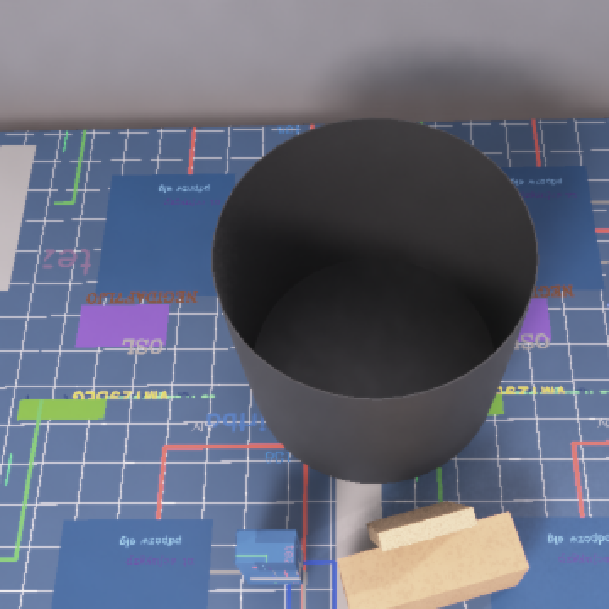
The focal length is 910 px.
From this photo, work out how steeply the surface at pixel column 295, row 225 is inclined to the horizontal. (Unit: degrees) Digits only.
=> 89
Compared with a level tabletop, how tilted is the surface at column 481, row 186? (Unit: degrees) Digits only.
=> 89
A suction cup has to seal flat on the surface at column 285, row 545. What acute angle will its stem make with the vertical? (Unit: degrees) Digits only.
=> 1
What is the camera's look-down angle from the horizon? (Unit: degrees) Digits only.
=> 62
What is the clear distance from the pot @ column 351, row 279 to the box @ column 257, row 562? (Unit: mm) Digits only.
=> 69
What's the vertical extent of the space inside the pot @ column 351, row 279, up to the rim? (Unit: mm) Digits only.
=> 212
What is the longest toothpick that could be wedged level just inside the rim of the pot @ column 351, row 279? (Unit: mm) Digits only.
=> 237
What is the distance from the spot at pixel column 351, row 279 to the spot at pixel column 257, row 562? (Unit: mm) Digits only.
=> 311
